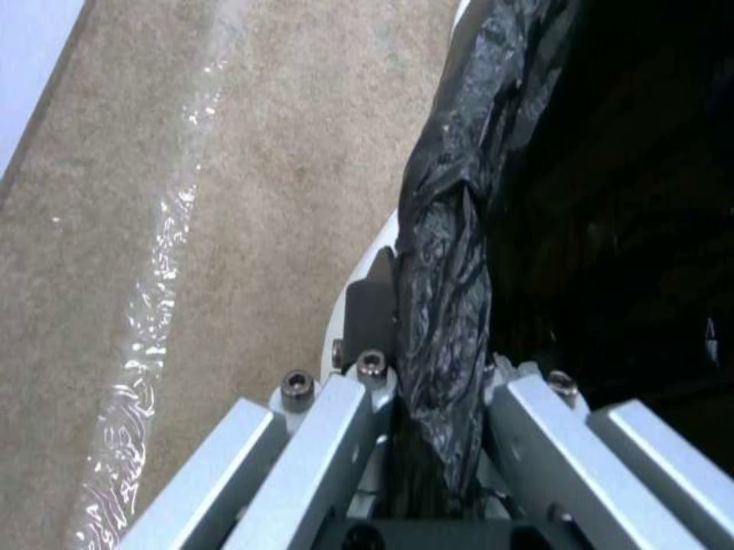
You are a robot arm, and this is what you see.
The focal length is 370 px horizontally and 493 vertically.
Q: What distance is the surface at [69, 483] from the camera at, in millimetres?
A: 321 millimetres
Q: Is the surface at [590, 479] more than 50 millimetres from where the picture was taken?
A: yes
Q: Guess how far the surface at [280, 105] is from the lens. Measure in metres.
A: 0.502 metres
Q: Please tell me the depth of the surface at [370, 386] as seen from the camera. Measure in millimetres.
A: 94 millimetres
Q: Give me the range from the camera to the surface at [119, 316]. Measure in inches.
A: 14.7 inches
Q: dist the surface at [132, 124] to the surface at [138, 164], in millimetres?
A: 45 millimetres
